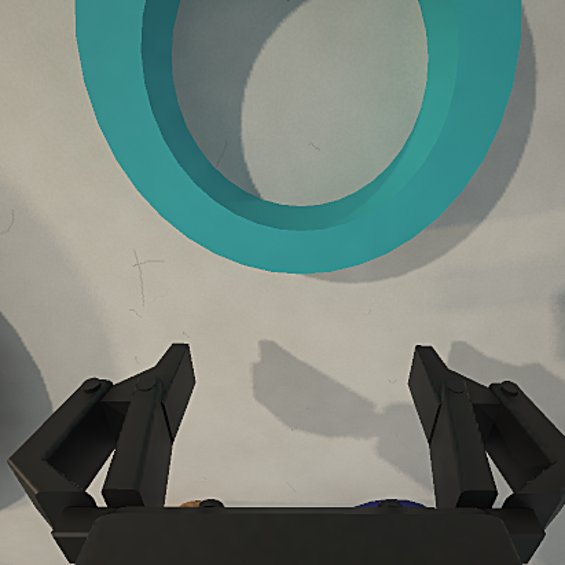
Q: How far into the scene is the spot at pixel (134,62), counting from the camera in cm? Just the number.
A: 9.2
Q: does the spot at pixel (168,333) sit further than 30 centimeters away from the lens
Yes or no?
A: no
Q: Please identify which of the spot at pixel (228,304) and the spot at pixel (39,72) is nearest the camera.
A: spot at pixel (39,72)
Q: Please give distance of the spot at pixel (134,62) from the spot at pixel (175,191). Report lengths in cm. Just the number.
A: 3.1
